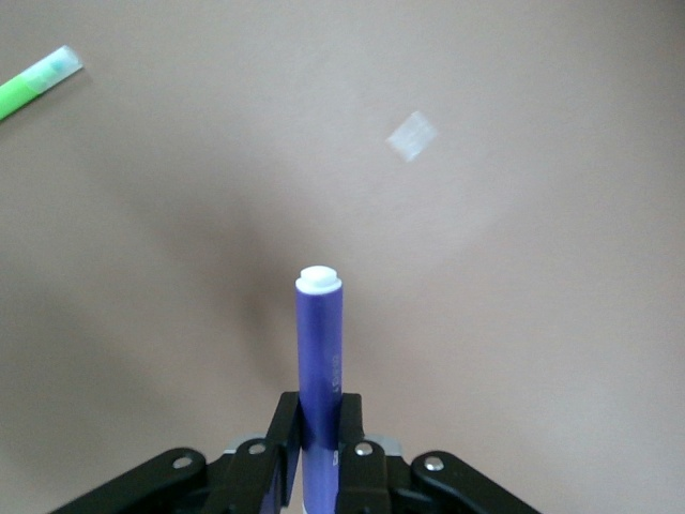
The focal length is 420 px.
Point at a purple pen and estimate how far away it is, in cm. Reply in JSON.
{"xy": [319, 343], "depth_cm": 14.0}
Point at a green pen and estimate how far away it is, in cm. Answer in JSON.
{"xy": [37, 86], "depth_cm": 28.3}
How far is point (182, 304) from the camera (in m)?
0.323
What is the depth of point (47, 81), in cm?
28.3
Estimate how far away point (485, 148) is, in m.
0.310
